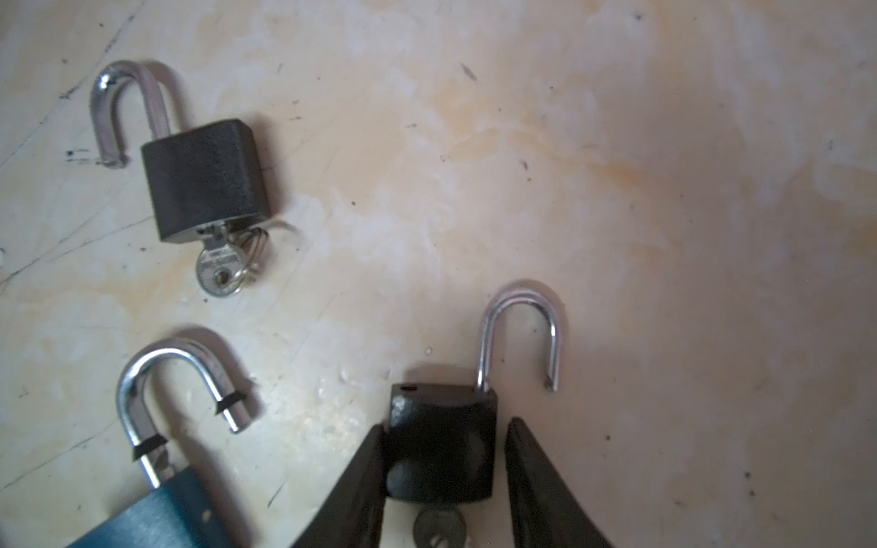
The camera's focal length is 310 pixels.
Camera stays still; the blue padlock at (171, 518) moves. Right or left to be horizontally centred?
a) left
b) right
-> b
Should the shackle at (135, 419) go down or up in the frame in order to reach the black padlock at (208, 197)?
a) down
b) up
-> b
How do I get the blue padlock at (171, 518) to the location of the black padlock at (208, 197)? Answer in camera directions: left/right, up/down, forward/back.
a) 0.009 m to the right, 0.087 m down, 0.002 m forward
b) 0.009 m to the right, 0.087 m up, 0.002 m forward
-> b
As seen in the frame, on which horizontal side of the shackle are the fingertips?
a) left
b) right
-> b
